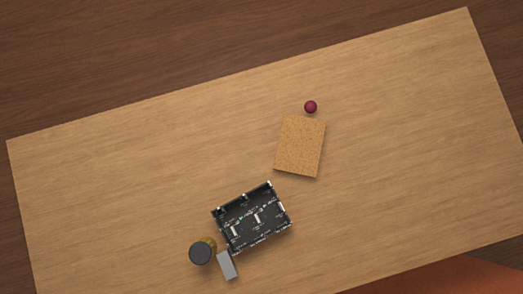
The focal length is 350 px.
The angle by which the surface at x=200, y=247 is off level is 1°.
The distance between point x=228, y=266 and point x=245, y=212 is 168 mm.
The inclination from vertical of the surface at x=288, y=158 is 90°.
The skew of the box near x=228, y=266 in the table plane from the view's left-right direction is 66°.
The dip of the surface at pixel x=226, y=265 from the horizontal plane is 1°.
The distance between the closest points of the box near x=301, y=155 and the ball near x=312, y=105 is 18 mm.
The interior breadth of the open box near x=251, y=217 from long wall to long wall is 135 mm.
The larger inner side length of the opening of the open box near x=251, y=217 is 187 mm.
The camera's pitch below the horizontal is 82°.
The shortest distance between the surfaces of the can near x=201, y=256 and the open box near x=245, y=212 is 38 mm.
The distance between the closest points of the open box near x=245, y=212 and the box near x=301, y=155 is 39 mm.
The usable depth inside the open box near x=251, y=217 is 76 mm.
